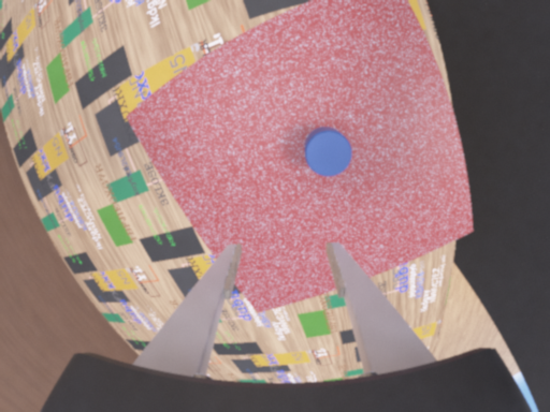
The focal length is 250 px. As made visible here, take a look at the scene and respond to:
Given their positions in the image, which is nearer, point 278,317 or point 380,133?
point 380,133

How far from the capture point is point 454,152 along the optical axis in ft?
0.86

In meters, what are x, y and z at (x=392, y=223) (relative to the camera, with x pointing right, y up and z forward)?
(0.158, -0.024, 0.313)

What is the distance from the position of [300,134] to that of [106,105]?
0.27 m

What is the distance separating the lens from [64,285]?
16.24 inches

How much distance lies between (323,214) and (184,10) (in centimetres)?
31.1

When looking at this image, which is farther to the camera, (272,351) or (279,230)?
(272,351)

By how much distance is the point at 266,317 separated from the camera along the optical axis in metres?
0.41

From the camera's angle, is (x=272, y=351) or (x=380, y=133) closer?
(x=380, y=133)

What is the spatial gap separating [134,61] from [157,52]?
36 mm

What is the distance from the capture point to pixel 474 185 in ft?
2.19

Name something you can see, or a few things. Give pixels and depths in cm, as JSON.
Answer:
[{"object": "cylinder", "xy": [327, 151], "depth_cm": 24.7}]

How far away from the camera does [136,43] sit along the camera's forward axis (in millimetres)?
240

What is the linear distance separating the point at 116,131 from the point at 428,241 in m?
0.47

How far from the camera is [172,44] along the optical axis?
24.1 cm

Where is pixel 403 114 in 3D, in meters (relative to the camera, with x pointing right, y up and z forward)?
(0.149, 0.106, 0.253)

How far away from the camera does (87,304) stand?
1.507 ft

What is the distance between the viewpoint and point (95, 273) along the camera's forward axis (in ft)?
1.39
